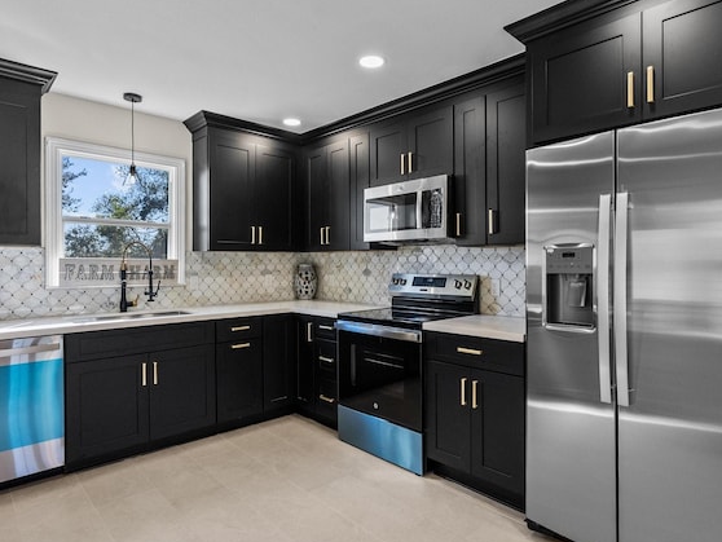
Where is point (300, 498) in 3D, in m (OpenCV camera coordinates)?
(-0.34, 1.29, 2.61)

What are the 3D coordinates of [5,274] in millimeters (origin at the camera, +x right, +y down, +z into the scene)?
(-2437, 26, 3106)

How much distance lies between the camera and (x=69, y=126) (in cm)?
338

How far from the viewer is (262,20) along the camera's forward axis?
2314 millimetres

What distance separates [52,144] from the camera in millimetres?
3311

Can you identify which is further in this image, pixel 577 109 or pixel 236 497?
pixel 236 497

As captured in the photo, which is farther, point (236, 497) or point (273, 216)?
point (273, 216)

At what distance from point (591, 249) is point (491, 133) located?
3.88 feet

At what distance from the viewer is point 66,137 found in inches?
133

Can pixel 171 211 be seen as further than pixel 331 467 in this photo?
Yes

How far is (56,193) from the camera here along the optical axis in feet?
11.0

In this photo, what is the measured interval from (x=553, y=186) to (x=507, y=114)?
0.85 m

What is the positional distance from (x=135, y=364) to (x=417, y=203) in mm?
2248

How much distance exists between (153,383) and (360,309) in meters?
1.66

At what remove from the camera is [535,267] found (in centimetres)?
229

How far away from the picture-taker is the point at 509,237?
2880 mm

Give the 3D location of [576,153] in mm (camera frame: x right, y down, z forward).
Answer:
(990, -543, 2137)

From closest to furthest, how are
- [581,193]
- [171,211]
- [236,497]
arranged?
[581,193] → [236,497] → [171,211]

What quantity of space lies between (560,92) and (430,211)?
119 centimetres

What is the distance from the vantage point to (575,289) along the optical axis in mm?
2177

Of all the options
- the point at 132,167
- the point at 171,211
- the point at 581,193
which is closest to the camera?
the point at 581,193

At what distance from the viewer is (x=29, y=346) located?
8.80ft

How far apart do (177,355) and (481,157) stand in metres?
2.52
